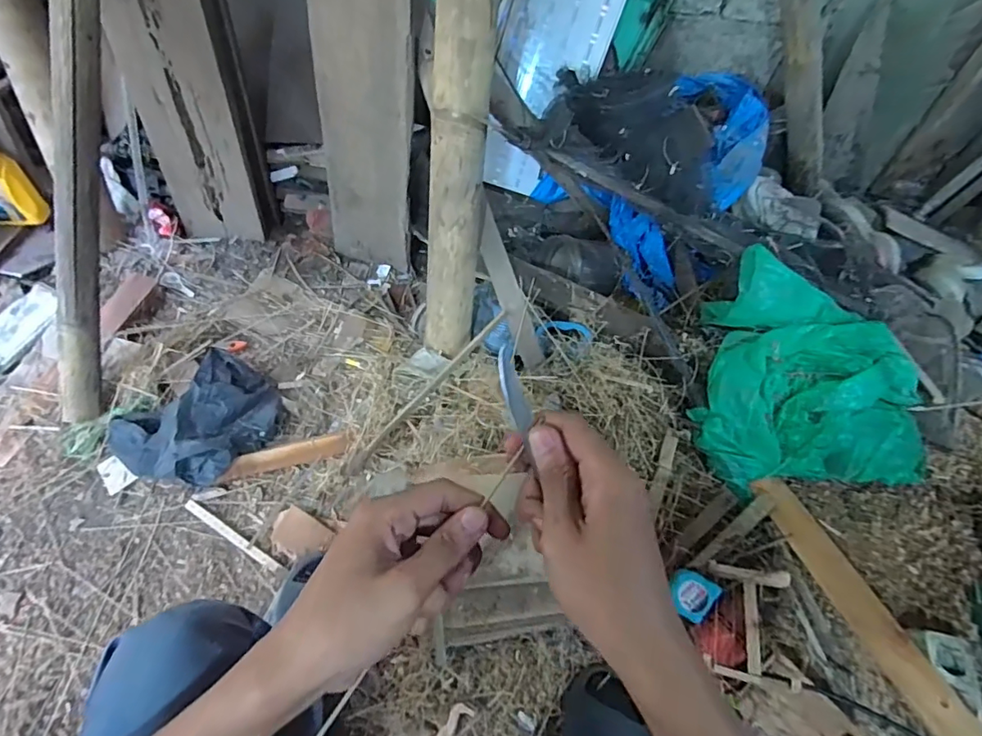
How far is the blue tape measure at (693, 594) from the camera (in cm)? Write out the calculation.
Opposite edges: (669, 581), (714, 609)
Real size ~ 7.0 cm
Apparent size = sqrt((714 - 669)**2 + (609 - 581)**2) = 53 px
Focal length ~ 520 px
Depth = focal length * real size / apparent size = 520 * 7.0 / 53 = 68.7 cm
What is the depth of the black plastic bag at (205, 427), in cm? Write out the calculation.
Opposite edges: (131, 474), (267, 378)
Real size ~ 27.3 cm
Apparent size = sqrt((267 - 131)**2 + (474 - 378)**2) = 166 px
Depth = focal length * real size / apparent size = 520 * 27.3 / 166 = 85.5 cm
